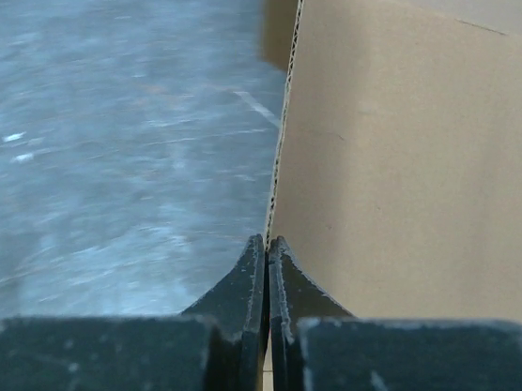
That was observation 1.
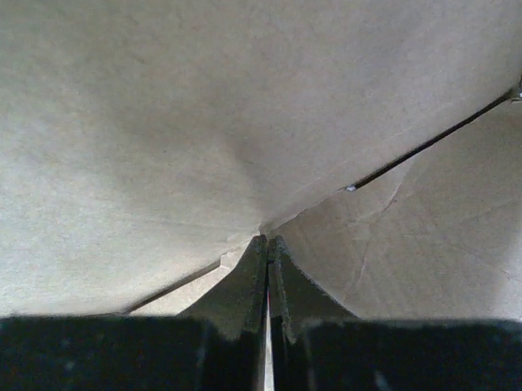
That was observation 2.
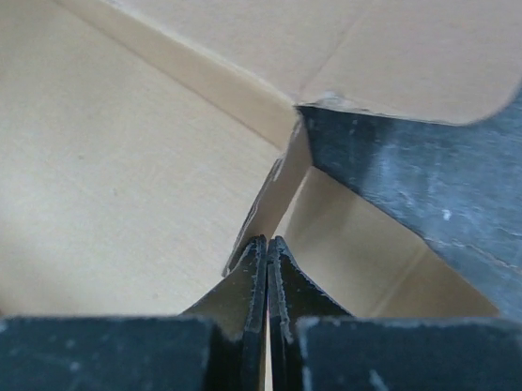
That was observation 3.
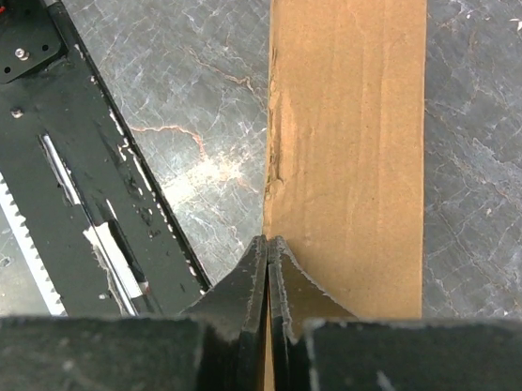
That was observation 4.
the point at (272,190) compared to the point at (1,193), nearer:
the point at (272,190)
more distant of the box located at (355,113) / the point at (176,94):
the point at (176,94)
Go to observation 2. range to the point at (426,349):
3.1cm
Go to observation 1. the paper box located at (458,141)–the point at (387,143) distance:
4.3cm
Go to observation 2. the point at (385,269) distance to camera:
13.7cm
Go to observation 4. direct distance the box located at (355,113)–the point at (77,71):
30.7cm
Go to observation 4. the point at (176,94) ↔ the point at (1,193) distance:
17.9cm
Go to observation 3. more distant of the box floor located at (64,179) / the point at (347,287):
the box floor located at (64,179)
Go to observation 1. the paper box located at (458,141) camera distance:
22.0cm
